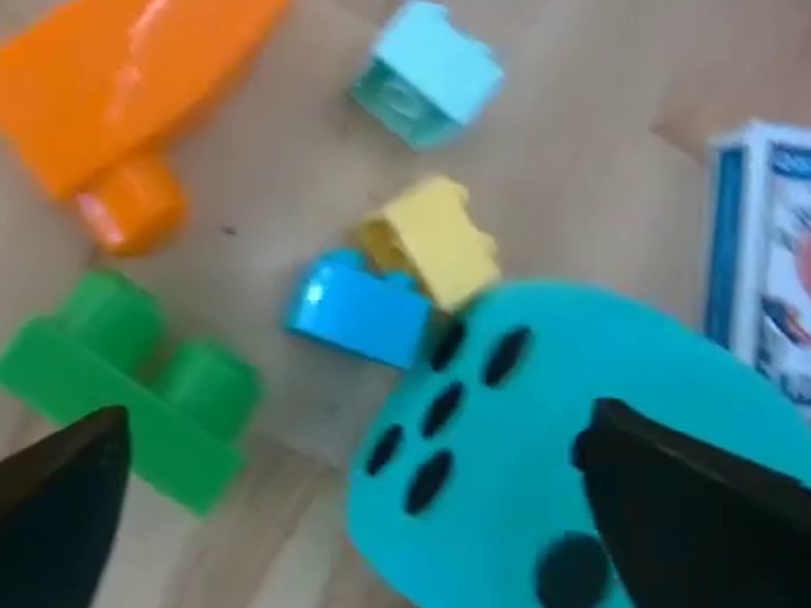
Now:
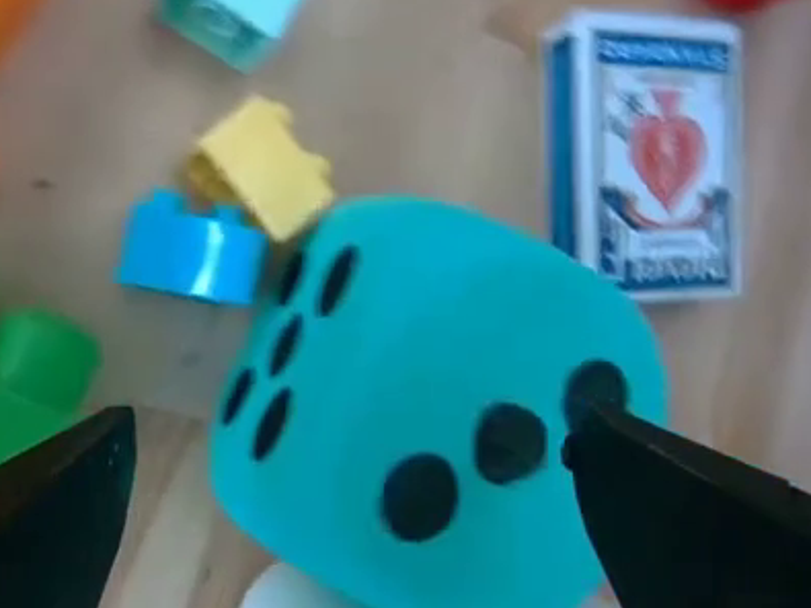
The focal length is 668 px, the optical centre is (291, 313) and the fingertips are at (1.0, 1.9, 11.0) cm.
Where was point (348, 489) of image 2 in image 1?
[504, 558]
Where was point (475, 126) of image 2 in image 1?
[636, 222]
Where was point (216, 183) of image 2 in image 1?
[388, 249]
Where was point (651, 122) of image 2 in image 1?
out of view
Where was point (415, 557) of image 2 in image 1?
out of view
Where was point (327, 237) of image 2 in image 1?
[492, 312]
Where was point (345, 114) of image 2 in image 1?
[514, 197]
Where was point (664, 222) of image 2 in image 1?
out of view
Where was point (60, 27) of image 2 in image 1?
[264, 94]
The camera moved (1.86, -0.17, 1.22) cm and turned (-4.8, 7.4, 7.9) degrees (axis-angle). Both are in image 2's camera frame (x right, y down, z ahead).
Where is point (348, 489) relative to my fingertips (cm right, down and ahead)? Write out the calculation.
Match in image 1: (504, 558)
Lens distortion: small
Without the rotation = (504, 558) rotated by (4.8, -7.4, -7.9) degrees = (434, 466)
Parallax in x = 434 - 348 = 86 px
Pixels from centre = 434 - 291 = 143 px
Depth = (focal length · move right - pixels from centre · move ahead) / parallax = (668 · 1.86 - 143 · 1.22) / 86 = (1242.48 - 174.46) / 86 = 1068.02 / 86 = 12.4 cm
Right of the camera = (x - centre x) · depth / focal length = (348 - 291) · 12.4 / 668 = 1.1 cm
Down from the camera = (y - centre y) · depth / focal length = (489 - 313) · 12.4 / 668 = 3.3 cm
Offset = (right, down, depth) - fingertips = (1.1, 3.3, 12.4) - (1.0, 1.9, 11.0) = (0.1, 1.4, 1.4) cm
Is that point where the fingertips would close? maybe
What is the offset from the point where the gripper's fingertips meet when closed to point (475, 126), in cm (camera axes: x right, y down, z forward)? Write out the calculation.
Match in image 1: (636, 222)
Lens distortion: small
Without the rotation = (636, 222) rotated by (4.8, -7.4, -7.9) degrees = (519, 132)
Parallax in x = 519 - 475 = 44 px
Pixels from centre = 519 - 291 = 228 px
Depth = (focal length · move right - pixels from centre · move ahead) / parallax = (668 · 1.86 - 228 · 1.22) / 44 = (1242.48 - 278.16) / 44 = 964.32 / 44 = 21.9 cm
Right of the camera = (x - centre x) · depth / focal length = (475 - 291) · 21.9 / 668 = 6.0 cm
Down from the camera = (y - centre y) · depth / focal length = (126 - 313) · 21.9 / 668 = -6.1 cm
Offset = (right, down, depth) - fingertips = (6.0, -6.1, 21.9) - (1.0, 1.9, 11.0) = (5.0, -8.0, 10.9) cm
Is that point where the fingertips would close? no
